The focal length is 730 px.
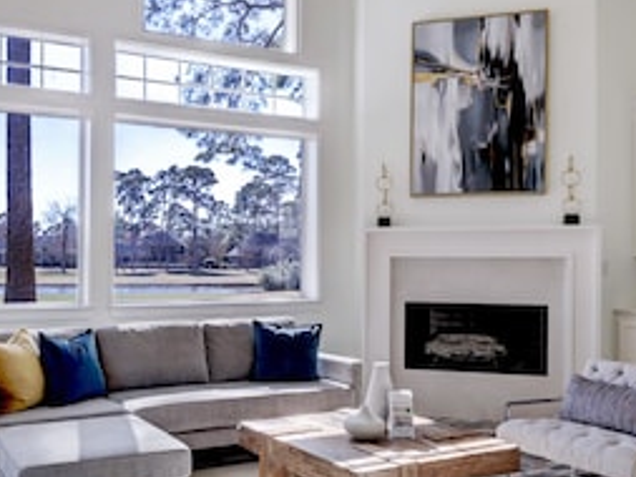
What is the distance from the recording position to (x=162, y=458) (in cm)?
324

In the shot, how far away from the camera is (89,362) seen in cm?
424

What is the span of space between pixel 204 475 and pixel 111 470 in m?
1.27

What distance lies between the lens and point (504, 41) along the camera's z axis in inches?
239

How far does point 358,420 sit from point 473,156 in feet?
10.4

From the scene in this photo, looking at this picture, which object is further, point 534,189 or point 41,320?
point 534,189

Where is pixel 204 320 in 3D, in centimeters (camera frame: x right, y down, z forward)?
(-91, 64, 559)

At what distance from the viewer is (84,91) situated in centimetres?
512

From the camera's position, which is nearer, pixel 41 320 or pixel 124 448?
pixel 124 448

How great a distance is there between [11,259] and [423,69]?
11.8 feet

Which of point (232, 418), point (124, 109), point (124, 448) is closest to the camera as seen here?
point (124, 448)

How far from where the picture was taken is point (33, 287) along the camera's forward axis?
4931 millimetres

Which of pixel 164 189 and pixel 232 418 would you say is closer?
pixel 232 418

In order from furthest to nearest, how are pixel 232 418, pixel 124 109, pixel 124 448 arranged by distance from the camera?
pixel 124 109
pixel 232 418
pixel 124 448

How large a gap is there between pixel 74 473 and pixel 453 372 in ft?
12.4

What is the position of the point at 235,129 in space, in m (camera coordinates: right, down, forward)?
(-0.71, -0.88, 5.90)

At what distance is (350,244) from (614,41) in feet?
8.24

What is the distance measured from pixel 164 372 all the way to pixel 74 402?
72cm

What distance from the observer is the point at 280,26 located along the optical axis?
624 centimetres

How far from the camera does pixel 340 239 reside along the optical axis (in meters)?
6.39

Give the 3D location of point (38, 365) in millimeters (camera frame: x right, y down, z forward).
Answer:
(-1638, 741, 4012)

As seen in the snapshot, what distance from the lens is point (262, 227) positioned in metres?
6.12

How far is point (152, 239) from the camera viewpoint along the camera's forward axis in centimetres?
550
